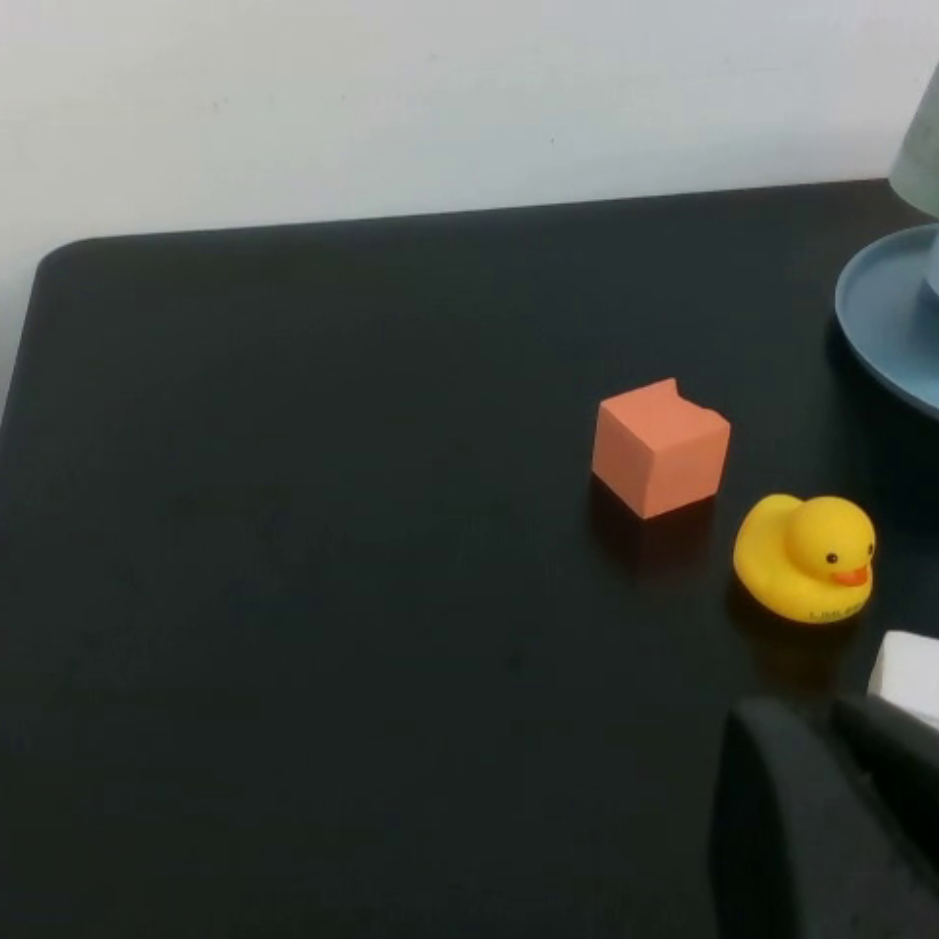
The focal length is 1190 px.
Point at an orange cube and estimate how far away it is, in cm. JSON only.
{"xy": [662, 450], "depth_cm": 48.6}
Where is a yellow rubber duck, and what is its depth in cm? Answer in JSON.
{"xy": [803, 558], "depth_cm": 45.2}
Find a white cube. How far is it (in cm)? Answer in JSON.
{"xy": [932, 687], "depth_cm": 41.1}
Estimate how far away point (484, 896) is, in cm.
36.8
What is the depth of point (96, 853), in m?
0.384
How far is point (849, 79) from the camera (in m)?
0.677
